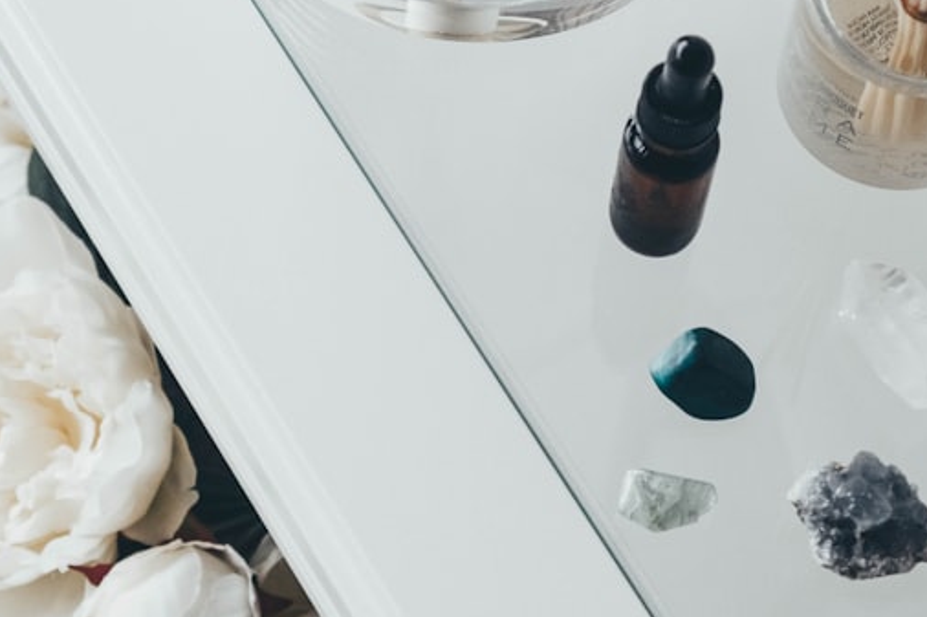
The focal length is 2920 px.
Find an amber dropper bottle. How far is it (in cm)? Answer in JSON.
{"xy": [669, 152], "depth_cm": 76.9}
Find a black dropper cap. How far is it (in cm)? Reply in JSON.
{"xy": [680, 97], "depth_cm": 75.1}
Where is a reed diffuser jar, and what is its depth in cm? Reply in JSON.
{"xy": [865, 37], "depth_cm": 76.7}
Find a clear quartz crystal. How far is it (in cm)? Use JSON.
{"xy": [907, 335], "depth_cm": 79.3}
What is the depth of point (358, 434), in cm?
75.7
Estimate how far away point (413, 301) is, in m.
0.773
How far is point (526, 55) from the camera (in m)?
0.820
